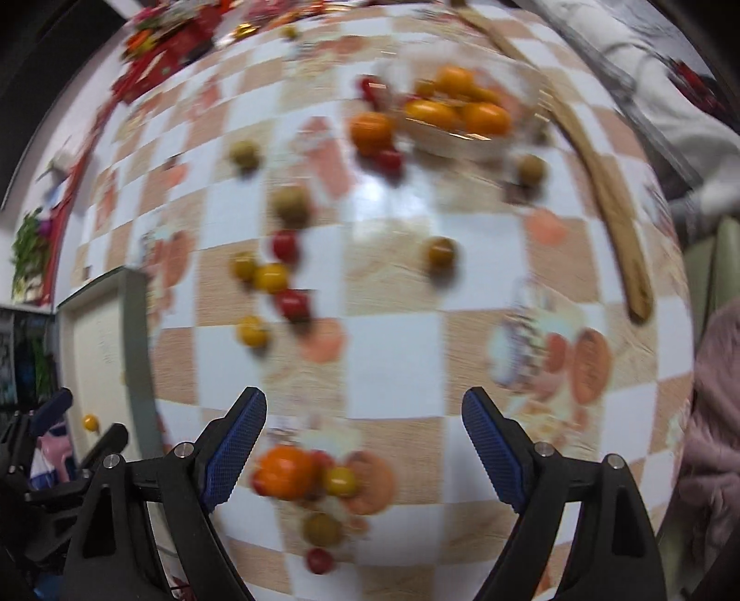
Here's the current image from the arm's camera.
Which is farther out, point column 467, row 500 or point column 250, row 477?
point column 250, row 477

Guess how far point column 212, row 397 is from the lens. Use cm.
approximately 19.4 centimeters

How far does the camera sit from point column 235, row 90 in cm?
approximately 23.4 centimeters

